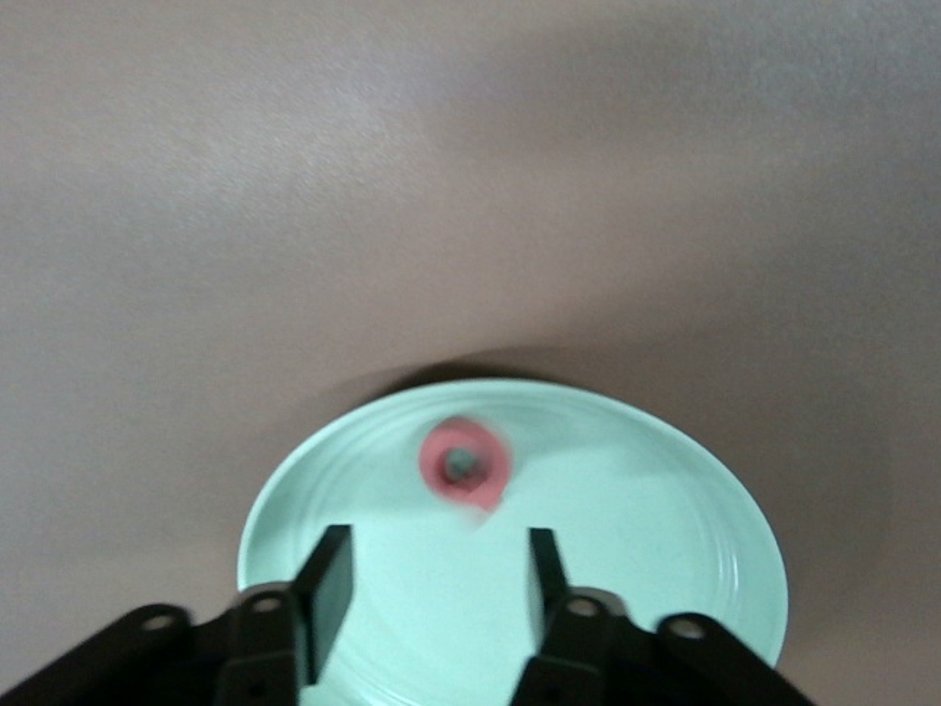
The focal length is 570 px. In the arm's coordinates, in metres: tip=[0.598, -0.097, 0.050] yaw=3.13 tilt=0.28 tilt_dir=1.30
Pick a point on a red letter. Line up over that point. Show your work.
Red letter: at (466, 464)
Where the gripper would land: (455, 486)
Gap right in the image ≈ 0.004 m
Gap up in the image ≈ 0.007 m
Image right, in the arm's axes = (cos(yaw), sin(yaw)) = (cos(3.13), sin(3.13)) = (-1.000, 0.012)
Image up, in the arm's axes = (-sin(yaw), cos(yaw)) = (-0.012, -1.000)
Move = gap right × image right + gap up × image up = 0.004 × (-1.000, 0.012) + 0.007 × (-0.012, -1.000) = (-0.004, -0.007) m
Goal = tip + move = (0.598, -0.097) + (-0.004, -0.007) = (0.594, -0.104) m
Distance to move = √((-0.004)² + (-0.007)²) = 0.008 m
Lined up before the move (within 0.02 m)? 0.008 < 0.02, so yes
